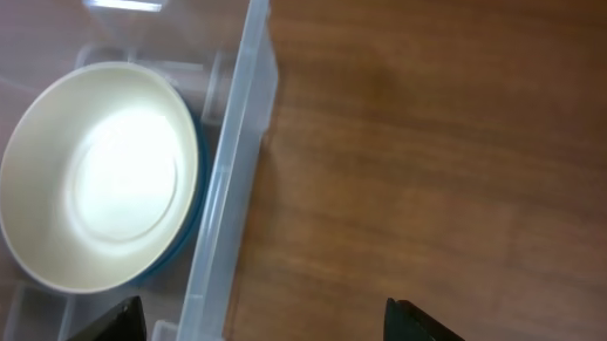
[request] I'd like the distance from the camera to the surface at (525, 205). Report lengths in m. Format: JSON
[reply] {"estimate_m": 0.335}
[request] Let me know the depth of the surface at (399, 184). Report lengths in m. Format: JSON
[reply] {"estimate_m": 0.353}
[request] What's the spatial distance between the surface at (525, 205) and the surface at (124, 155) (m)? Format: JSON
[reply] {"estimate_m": 0.368}
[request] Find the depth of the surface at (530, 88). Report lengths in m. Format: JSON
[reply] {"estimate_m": 0.352}
